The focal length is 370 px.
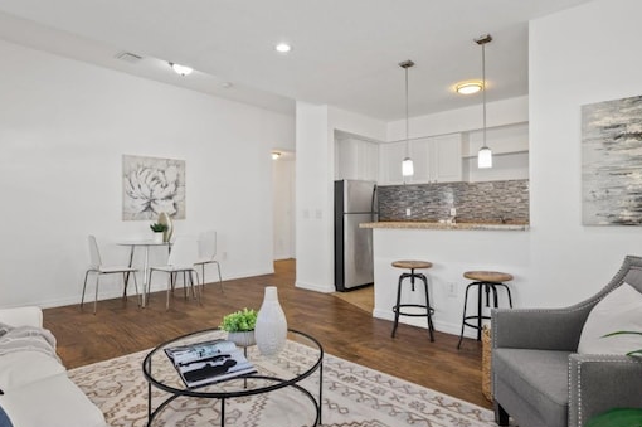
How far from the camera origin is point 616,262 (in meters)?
2.56

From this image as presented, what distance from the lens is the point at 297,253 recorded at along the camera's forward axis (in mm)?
5684

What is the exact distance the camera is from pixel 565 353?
190cm

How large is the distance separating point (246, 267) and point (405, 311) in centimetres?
342

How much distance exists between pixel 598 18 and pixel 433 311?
2683 mm

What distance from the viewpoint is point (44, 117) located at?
14.2ft

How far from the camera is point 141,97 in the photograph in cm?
514

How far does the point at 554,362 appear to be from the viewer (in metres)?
1.75

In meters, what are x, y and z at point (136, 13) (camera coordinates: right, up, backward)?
(-1.38, 1.49, -2.74)

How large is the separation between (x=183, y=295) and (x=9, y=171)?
2.45 metres

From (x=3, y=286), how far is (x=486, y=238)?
199 inches

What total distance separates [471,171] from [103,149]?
17.2 feet

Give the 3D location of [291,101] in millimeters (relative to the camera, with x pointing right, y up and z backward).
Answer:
(-501, 1892, -6237)

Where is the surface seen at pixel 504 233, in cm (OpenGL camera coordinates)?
(157, -17, -322)

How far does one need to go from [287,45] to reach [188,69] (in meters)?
2.05

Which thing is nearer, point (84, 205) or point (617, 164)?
point (617, 164)

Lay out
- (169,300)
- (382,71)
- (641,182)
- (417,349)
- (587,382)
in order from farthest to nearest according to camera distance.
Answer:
(169,300), (382,71), (417,349), (641,182), (587,382)

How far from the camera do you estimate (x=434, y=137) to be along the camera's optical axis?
19.1ft

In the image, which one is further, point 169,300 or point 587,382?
point 169,300

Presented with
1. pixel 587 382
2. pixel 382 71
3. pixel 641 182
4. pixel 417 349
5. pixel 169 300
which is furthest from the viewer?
pixel 169 300

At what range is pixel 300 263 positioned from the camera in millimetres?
5628

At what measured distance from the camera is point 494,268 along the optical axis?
10.7 feet

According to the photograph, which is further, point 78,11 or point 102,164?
point 102,164
